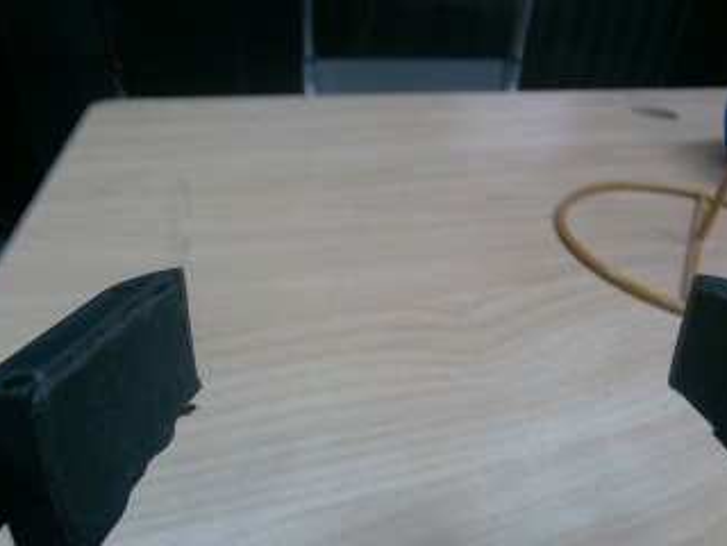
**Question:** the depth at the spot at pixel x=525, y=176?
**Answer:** The spot at pixel x=525, y=176 is at a depth of 0.353m.

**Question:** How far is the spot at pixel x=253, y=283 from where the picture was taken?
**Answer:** The spot at pixel x=253, y=283 has a depth from the camera of 0.234m.

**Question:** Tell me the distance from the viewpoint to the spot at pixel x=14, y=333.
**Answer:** The estimated depth of the spot at pixel x=14, y=333 from the camera is 0.202m.

